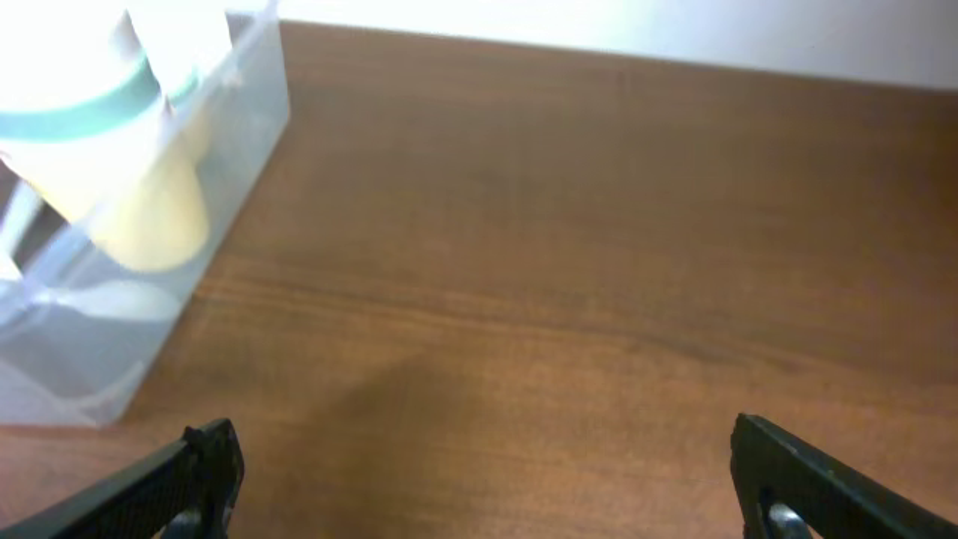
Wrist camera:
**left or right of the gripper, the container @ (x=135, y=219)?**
Left

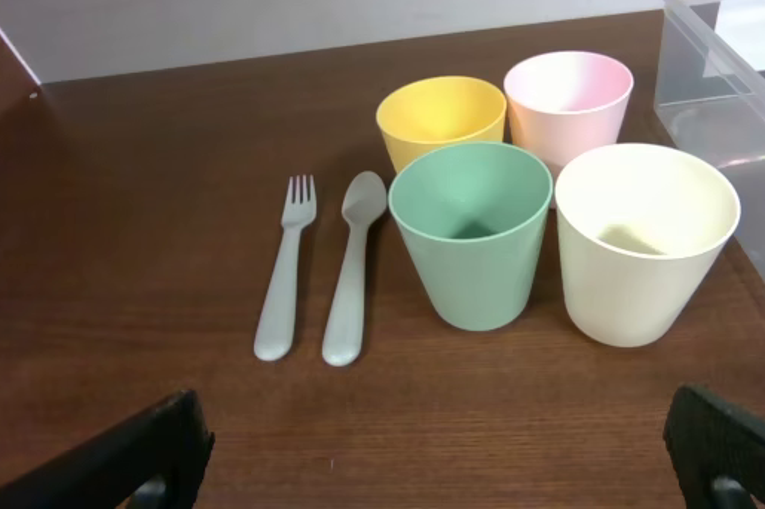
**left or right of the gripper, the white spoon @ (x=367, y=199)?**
Left

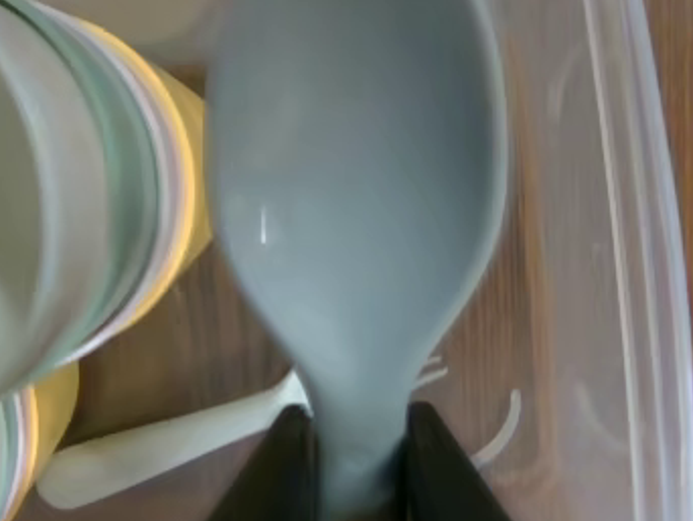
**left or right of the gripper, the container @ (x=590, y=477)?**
Right

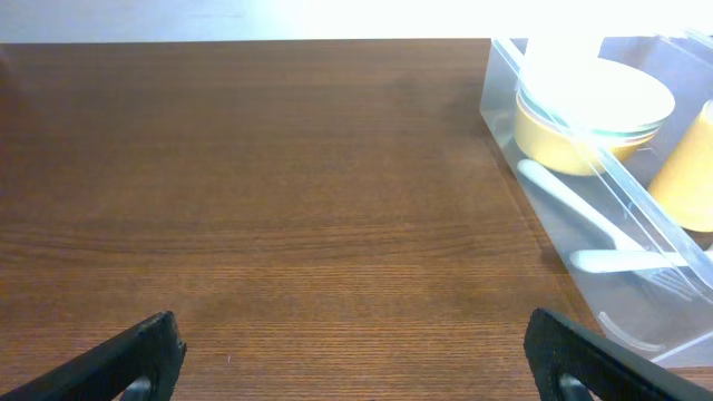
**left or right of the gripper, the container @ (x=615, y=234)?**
Right

